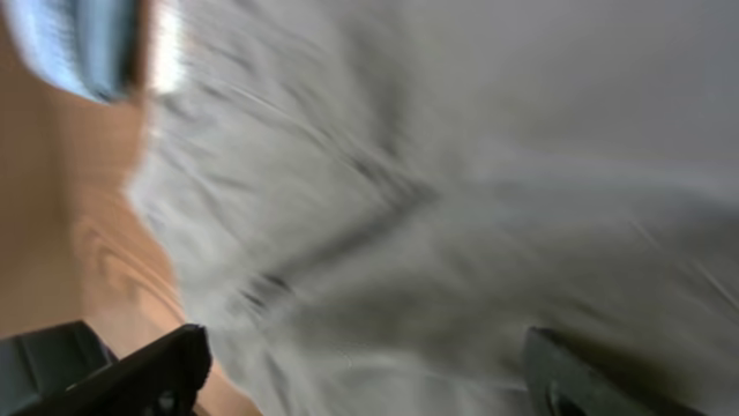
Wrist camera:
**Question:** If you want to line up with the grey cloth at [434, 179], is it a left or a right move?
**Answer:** Confirmed: right.

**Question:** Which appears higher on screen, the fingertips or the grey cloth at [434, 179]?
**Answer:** In the picture, the grey cloth at [434, 179] appears higher than the fingertips.

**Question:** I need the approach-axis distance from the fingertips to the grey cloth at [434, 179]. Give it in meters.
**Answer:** 0.094 meters along the approach axis.

